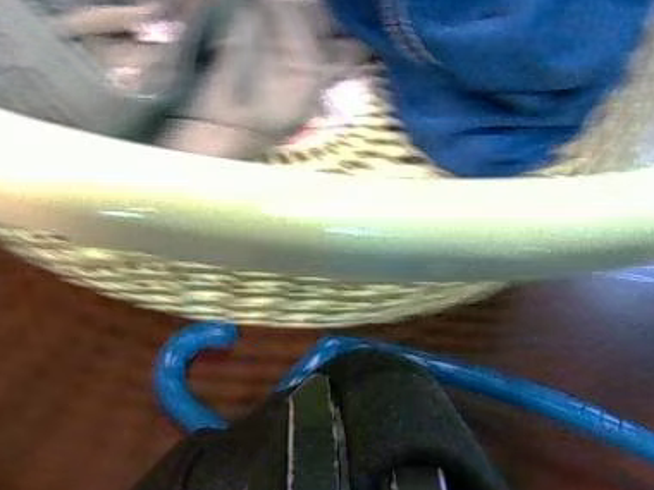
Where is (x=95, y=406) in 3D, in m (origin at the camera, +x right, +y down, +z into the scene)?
(-0.056, 0.039, 0.165)

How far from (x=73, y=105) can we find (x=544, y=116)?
14.3 cm

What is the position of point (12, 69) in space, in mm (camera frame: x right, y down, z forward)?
(-87, -48, 195)

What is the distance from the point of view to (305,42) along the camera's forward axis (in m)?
0.25

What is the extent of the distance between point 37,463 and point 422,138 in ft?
0.51

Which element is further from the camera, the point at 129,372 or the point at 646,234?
the point at 129,372

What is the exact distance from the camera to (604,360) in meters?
0.20

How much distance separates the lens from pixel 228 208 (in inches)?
3.24

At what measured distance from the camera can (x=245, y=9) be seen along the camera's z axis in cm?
24.4

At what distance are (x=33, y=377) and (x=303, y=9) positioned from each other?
155 mm

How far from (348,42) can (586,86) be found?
0.288 ft

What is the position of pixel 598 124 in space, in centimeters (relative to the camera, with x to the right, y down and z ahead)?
(8.6, -3.8, 23.1)

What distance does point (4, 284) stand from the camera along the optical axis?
184 mm

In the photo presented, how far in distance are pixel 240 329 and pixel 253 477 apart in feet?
0.36

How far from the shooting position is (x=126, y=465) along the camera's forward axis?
0.16m

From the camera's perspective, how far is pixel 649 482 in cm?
17.7

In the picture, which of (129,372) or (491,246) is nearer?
(491,246)

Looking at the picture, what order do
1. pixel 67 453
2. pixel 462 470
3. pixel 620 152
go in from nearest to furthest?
pixel 462 470, pixel 67 453, pixel 620 152

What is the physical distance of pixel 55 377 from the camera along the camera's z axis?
169 mm

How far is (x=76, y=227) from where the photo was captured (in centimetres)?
8.7

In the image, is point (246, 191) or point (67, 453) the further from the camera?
point (67, 453)

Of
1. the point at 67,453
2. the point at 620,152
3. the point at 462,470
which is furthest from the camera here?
the point at 620,152
